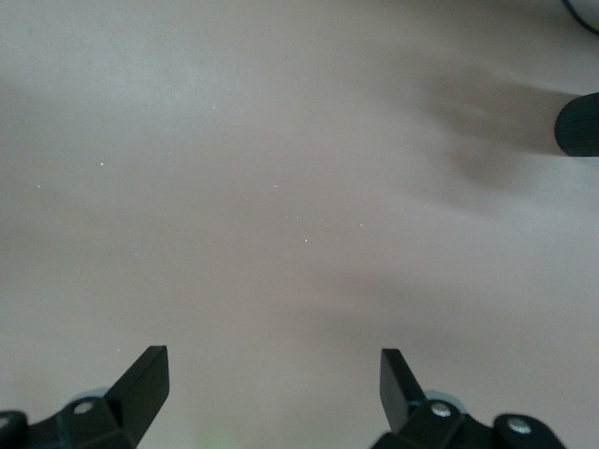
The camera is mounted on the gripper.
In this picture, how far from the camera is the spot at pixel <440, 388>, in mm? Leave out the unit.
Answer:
646
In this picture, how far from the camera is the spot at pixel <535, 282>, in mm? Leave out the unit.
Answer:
621
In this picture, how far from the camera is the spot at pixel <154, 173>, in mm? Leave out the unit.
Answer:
556
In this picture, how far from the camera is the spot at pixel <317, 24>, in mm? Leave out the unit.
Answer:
532
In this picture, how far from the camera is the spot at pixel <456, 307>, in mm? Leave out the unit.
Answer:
620
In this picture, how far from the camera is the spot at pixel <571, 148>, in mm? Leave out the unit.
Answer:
558
